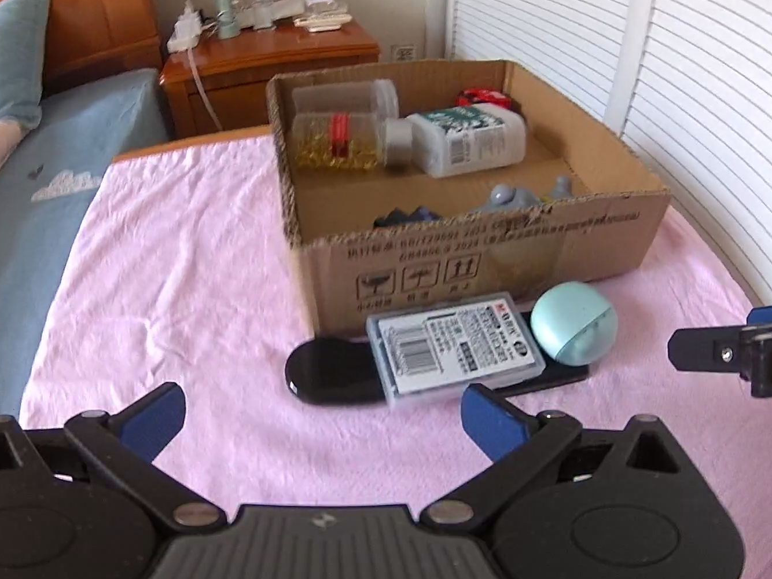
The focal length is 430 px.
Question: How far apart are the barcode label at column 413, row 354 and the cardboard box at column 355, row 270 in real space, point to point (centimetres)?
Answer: 5.3 centimetres

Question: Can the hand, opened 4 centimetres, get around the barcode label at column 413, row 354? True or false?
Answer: true

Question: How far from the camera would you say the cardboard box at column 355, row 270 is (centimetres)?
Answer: 21.1 centimetres

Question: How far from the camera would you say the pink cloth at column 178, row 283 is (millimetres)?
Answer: 293 millimetres

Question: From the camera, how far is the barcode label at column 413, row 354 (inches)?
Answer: 8.5 inches

